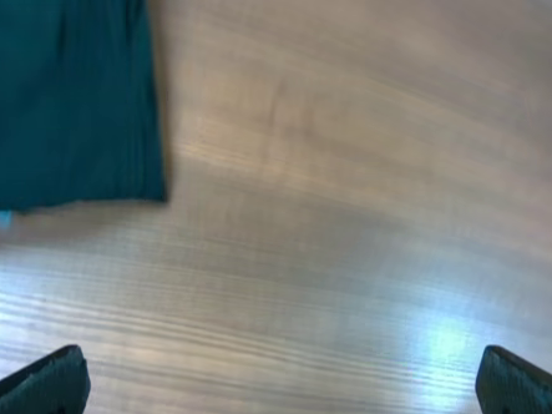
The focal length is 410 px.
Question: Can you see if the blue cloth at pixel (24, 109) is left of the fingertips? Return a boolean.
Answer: true

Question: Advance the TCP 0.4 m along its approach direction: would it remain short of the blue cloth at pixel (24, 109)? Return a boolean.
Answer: false

